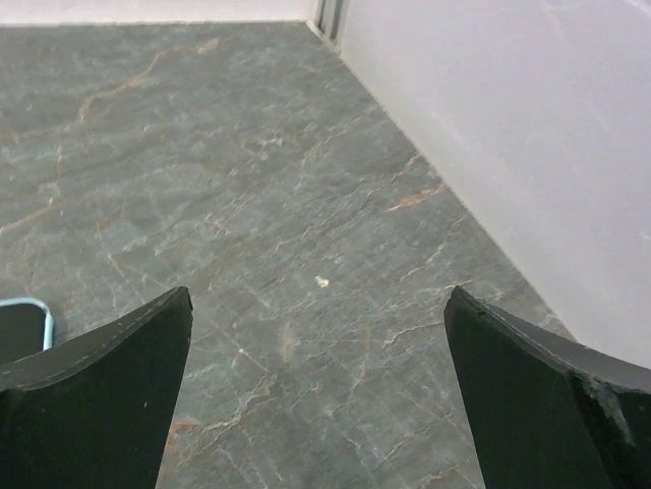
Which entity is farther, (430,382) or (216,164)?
(216,164)

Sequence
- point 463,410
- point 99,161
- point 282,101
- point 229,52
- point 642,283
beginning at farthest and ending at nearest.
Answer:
1. point 229,52
2. point 282,101
3. point 99,161
4. point 642,283
5. point 463,410

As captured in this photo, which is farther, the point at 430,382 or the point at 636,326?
the point at 636,326

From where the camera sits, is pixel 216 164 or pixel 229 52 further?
pixel 229 52

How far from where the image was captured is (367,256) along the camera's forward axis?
31.3 cm

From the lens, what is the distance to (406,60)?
0.446 meters

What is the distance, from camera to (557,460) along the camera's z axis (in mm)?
79

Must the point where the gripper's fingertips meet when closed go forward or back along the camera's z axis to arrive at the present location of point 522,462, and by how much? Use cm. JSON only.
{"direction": "back", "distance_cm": 5.6}

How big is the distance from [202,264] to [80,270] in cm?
7.2

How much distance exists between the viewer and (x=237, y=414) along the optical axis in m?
0.226

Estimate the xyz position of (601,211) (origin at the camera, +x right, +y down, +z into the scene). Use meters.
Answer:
(0.187, -0.022, 0.296)

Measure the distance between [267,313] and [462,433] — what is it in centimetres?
13.0

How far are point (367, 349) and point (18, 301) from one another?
195 millimetres

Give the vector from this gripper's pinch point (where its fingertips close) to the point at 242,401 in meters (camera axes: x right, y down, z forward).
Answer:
(-0.041, 0.065, 0.081)

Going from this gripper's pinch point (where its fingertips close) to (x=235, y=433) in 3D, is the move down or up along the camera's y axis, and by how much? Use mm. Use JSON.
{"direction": "down", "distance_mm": 77}

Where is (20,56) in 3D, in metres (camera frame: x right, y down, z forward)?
(-0.278, -0.172, 0.397)

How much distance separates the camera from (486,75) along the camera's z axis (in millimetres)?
360

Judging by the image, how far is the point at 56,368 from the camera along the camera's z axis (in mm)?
81

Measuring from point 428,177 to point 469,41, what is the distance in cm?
11.8

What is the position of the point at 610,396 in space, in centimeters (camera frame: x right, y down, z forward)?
(4.2, 2.3, 6.5)

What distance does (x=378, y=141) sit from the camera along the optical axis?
1.338ft

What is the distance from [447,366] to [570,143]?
0.589 ft

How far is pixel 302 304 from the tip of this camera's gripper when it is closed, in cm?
12.9

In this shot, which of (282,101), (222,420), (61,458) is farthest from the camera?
(282,101)

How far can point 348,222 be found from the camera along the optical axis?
0.332 meters

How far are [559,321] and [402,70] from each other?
0.290 m

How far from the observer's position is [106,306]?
0.830 feet
